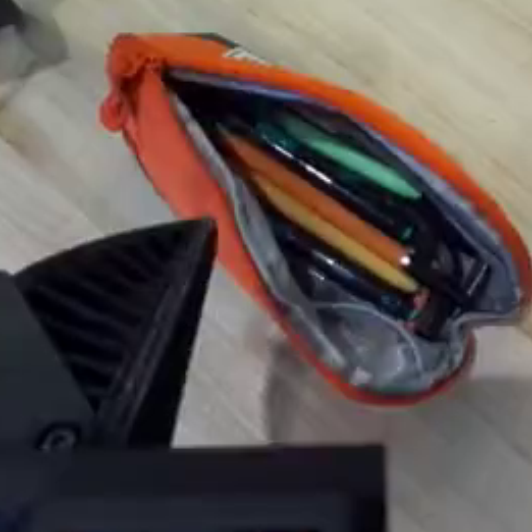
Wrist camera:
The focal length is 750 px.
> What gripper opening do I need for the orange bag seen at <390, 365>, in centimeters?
I'd put it at 9 cm.
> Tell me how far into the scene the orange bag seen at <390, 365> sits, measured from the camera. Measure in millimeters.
The camera is 314 mm from the orange bag seen at <390, 365>.
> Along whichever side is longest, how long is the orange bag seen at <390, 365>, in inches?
close to 8 in
